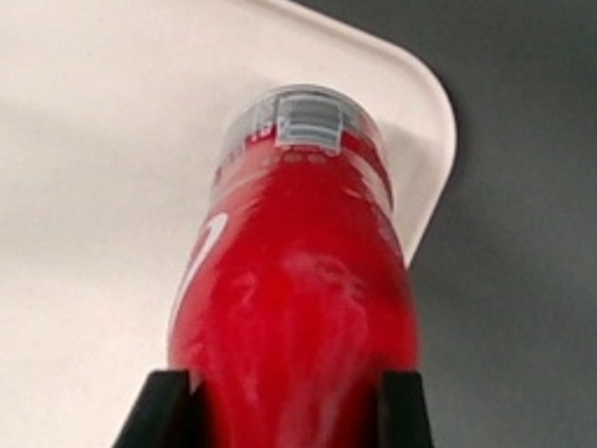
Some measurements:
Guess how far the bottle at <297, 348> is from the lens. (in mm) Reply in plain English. The bottle at <297, 348> sits 135 mm from the camera.
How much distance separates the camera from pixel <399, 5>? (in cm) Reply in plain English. In camera coordinates, pixel <399, 5> has a depth of 30.9 cm.
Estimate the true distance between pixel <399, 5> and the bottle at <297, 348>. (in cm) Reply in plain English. The Euclidean distance from pixel <399, 5> to the bottle at <297, 348> measures 20.1 cm.
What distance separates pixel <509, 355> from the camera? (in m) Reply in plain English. Along the camera's viewing axis, pixel <509, 355> is 0.328 m out.
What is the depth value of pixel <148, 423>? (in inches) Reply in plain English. Pixel <148, 423> has a depth from the camera of 5.3 in.
